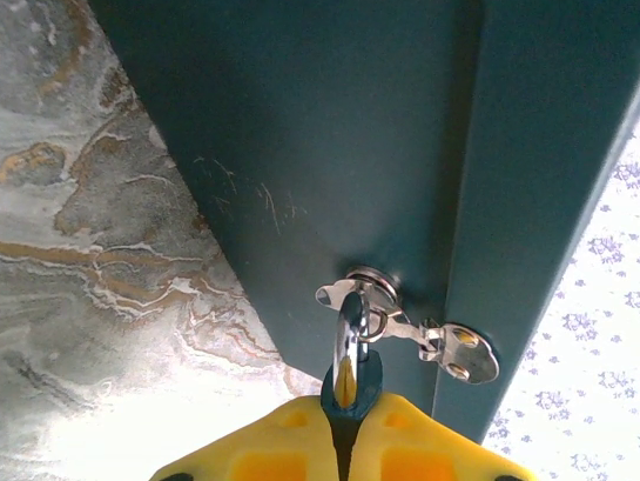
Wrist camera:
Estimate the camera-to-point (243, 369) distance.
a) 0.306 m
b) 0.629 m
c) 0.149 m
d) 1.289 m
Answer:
c)
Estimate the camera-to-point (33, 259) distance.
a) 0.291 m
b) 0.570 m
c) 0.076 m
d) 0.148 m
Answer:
c)
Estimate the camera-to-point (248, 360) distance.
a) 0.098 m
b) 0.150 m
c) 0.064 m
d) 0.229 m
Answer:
b)
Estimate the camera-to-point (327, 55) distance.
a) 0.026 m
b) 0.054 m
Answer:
b)
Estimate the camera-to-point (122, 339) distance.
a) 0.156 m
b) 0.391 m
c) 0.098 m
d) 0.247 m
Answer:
c)
